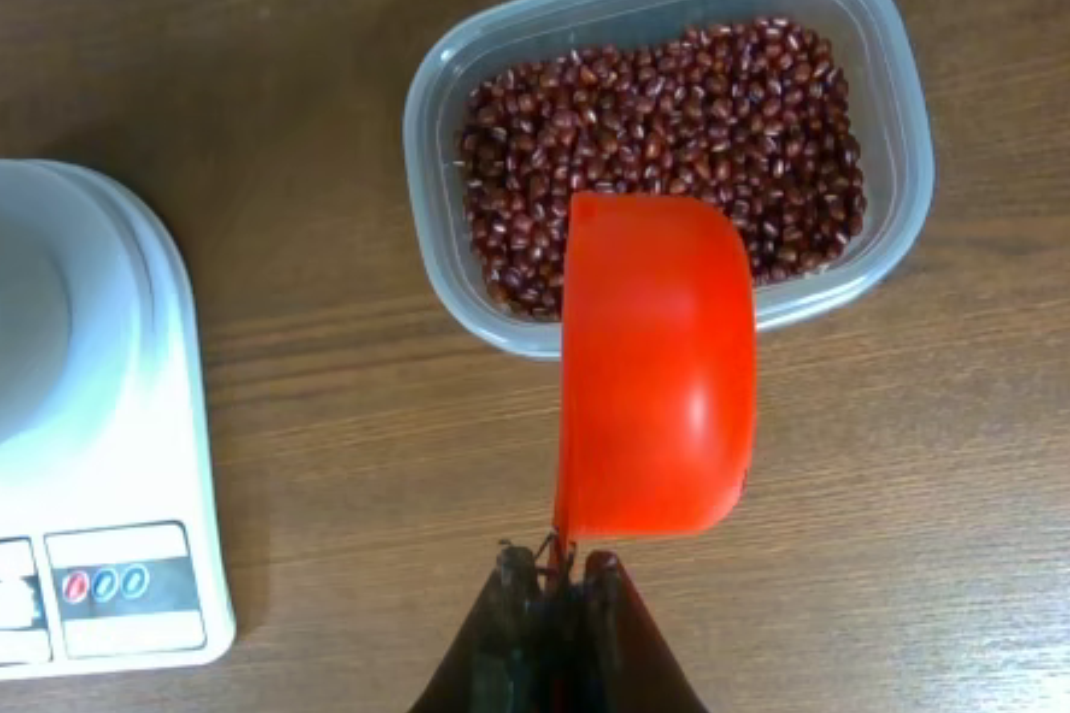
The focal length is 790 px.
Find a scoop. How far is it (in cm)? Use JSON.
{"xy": [656, 278], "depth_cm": 9.8}
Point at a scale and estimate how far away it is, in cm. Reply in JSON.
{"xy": [56, 567], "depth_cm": 32.9}
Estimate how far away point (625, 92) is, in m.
0.270
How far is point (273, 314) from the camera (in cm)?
34.1
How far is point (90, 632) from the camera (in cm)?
32.9
